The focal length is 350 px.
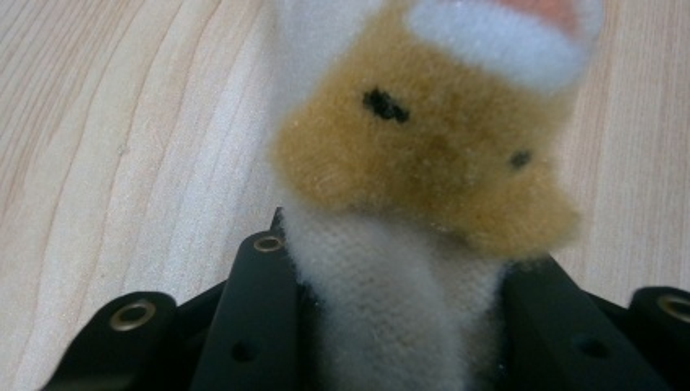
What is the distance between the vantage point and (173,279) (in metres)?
0.104

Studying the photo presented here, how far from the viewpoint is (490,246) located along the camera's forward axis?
0.069m

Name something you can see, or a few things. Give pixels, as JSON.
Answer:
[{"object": "fuzzy toy", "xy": [415, 202]}]

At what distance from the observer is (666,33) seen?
0.423 ft

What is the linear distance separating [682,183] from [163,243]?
16.5 centimetres

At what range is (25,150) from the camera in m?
0.116

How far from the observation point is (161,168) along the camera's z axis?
114mm

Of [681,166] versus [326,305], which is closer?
[326,305]

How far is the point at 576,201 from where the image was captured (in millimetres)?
110

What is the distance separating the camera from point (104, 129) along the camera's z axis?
11.8cm

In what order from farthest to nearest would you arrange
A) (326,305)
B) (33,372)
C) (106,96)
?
(106,96), (33,372), (326,305)

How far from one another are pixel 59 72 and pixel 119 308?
11.0cm

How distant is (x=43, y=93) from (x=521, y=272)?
0.521 ft

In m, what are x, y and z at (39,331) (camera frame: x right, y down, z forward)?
(-0.086, 0.039, 0.099)

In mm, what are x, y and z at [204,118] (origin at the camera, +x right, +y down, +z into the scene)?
(-47, -26, 120)

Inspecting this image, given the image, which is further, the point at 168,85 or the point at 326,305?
the point at 168,85

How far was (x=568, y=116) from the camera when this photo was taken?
0.119 metres

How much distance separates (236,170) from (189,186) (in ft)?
0.051
